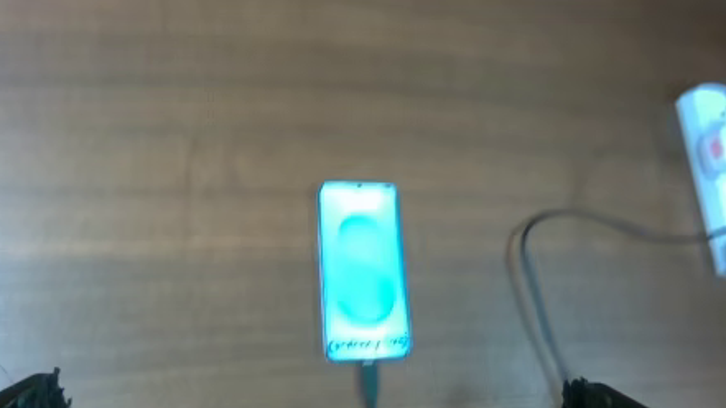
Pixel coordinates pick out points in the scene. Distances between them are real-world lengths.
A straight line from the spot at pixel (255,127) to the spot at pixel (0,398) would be 39.6 cm long.
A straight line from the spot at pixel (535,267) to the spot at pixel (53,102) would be 44.0 cm long.
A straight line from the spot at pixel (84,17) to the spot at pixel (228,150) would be 16.7 cm long.
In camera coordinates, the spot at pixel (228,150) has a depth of 44.3 cm.
